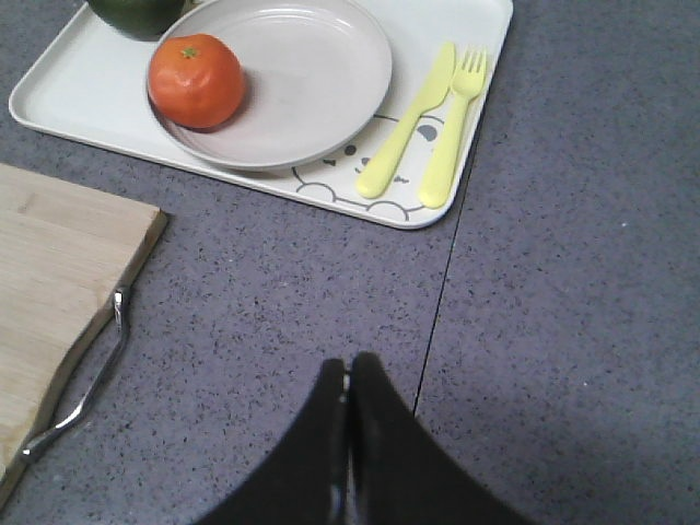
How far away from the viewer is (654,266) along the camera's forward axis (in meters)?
0.37

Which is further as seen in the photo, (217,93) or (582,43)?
(582,43)

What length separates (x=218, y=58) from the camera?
0.40 meters

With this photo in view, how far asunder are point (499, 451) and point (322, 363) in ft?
0.38

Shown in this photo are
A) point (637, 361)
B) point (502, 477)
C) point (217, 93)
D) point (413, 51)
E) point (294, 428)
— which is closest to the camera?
point (294, 428)

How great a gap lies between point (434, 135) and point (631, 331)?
19.7 cm

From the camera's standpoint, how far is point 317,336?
0.35 meters

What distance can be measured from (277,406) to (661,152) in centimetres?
33.7

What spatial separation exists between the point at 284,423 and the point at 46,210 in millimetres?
233

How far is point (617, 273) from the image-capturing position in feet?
1.20

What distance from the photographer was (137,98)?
1.501 feet

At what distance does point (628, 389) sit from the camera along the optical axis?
327mm

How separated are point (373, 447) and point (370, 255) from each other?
0.30 metres

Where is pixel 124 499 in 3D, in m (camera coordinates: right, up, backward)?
(-0.128, -0.144, -0.313)

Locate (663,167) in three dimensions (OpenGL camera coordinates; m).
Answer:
(0.235, 0.061, -0.403)

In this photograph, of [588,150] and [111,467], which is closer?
[111,467]

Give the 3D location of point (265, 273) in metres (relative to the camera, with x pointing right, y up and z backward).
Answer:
(-0.057, -0.017, -0.377)

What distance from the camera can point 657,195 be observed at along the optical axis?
0.39 meters

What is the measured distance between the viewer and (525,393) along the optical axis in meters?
0.33

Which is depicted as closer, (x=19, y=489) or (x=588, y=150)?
(x=19, y=489)

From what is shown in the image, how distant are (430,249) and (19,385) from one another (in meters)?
0.28

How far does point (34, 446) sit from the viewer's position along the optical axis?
0.32 meters

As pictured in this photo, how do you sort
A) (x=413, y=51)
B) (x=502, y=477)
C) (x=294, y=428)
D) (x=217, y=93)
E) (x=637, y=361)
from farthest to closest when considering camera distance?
(x=413, y=51) > (x=217, y=93) > (x=637, y=361) > (x=502, y=477) > (x=294, y=428)
